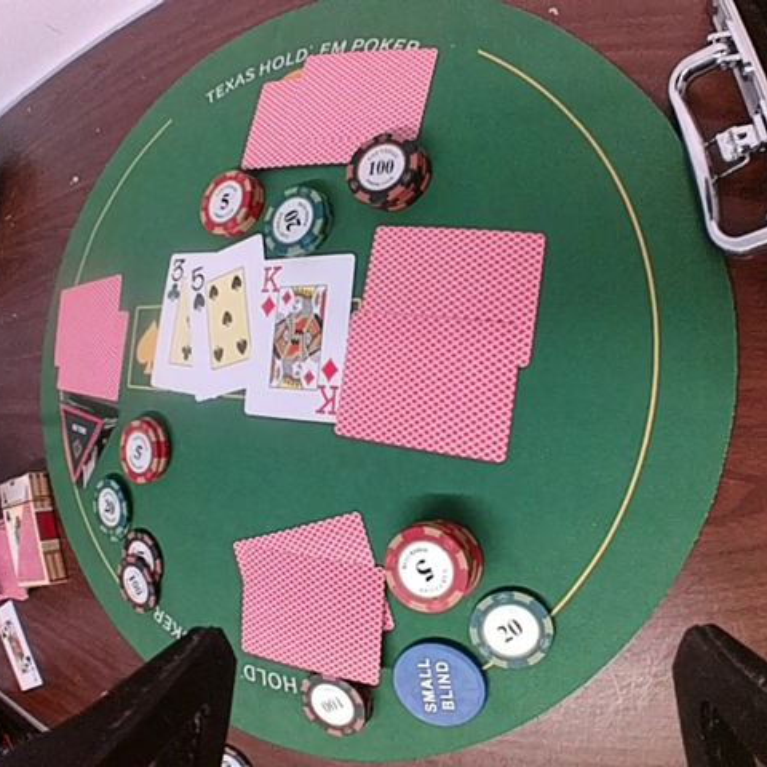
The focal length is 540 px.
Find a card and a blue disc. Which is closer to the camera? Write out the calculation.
Card: pixel (304, 304), depth: about 28.2 cm
Blue disc: pixel (440, 683), depth: about 23.9 cm
Depths: 23.9 < 28.2
Closer: blue disc
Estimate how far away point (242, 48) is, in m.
0.324
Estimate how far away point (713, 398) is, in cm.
21.5
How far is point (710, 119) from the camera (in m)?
0.225
